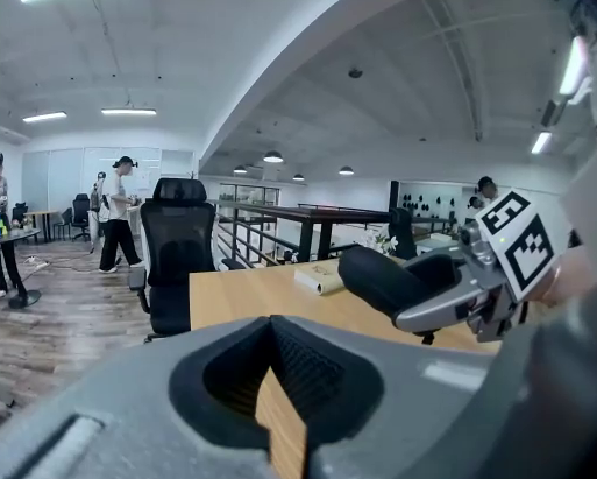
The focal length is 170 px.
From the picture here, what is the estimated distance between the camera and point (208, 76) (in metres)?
2.406

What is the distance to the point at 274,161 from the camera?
15.301ft

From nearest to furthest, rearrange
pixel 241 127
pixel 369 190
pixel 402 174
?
pixel 241 127 → pixel 402 174 → pixel 369 190

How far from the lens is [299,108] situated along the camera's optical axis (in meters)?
3.921

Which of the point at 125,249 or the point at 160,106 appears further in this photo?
the point at 160,106

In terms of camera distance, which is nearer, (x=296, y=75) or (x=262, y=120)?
(x=296, y=75)

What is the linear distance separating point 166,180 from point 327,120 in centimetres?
498.9

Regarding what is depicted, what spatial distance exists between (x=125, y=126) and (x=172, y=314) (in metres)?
5.238

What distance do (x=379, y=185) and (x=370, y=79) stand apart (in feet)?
12.311

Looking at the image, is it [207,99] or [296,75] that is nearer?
[296,75]

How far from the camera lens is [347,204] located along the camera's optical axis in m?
6.516

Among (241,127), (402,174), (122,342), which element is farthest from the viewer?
(402,174)

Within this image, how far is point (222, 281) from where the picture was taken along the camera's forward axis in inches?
22.52

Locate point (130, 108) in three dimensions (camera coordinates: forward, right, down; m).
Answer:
(2.072, -3.368, -2.738)

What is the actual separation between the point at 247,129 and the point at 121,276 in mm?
5286

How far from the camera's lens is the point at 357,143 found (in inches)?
229.16

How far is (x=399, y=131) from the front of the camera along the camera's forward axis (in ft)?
14.785

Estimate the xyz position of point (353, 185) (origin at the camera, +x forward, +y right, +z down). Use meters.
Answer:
(6.354, 2.069, -1.971)

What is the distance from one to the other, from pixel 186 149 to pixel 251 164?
274.8cm

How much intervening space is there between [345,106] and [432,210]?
15.364ft

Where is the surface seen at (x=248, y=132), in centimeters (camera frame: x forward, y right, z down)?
(503.5, -156.3, -354.8)

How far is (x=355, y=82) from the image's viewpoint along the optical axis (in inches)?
109.43

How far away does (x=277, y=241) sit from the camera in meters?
1.218
